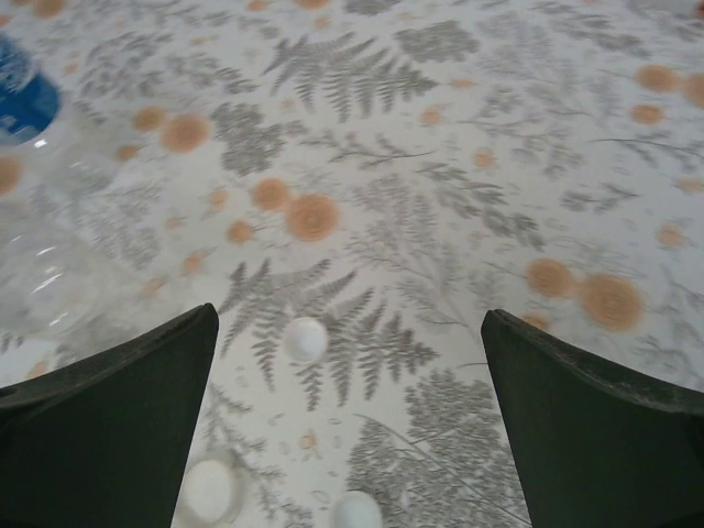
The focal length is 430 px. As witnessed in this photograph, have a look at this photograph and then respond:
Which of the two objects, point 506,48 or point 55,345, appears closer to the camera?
point 55,345

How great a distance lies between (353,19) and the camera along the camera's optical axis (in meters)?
0.41

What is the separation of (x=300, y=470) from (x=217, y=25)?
41.0 centimetres

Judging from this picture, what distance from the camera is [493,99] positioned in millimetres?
357

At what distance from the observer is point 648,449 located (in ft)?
0.22

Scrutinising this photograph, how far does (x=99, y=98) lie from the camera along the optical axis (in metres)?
0.41

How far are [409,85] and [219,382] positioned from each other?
284mm

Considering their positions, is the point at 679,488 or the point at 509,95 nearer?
the point at 679,488

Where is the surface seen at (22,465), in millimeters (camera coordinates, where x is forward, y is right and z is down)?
(63, -49, 30)

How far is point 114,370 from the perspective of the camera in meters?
0.09

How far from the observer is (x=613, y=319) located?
0.28 meters

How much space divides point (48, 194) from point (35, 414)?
38.0 centimetres

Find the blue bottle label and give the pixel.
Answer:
(22, 105)

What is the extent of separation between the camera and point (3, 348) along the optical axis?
0.32 metres

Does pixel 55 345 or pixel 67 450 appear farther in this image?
pixel 55 345

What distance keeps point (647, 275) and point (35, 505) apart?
333 mm

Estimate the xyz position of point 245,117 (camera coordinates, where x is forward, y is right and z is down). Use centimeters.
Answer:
(37.8, -9.5, -12.7)

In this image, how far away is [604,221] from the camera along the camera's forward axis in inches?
12.07
